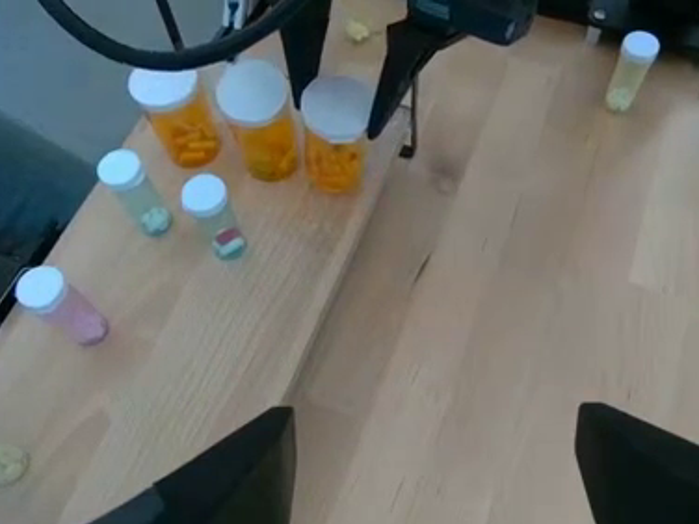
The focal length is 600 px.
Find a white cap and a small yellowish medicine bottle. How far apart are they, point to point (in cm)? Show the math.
White cap: pixel (339, 99), depth ≈ 36.2 cm
Small yellowish medicine bottle: pixel (640, 43), depth ≈ 45.1 cm
Gap across the image ≈ 23.3 cm
Depth gap = 45.1 - 36.2 = 8.9 cm
Total distance = √(gap across the image² + depth gap²) = √(23.3² + 8.9²) = 24.9 cm
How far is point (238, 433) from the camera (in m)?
0.092
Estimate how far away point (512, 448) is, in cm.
39.5
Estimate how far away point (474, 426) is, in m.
0.402
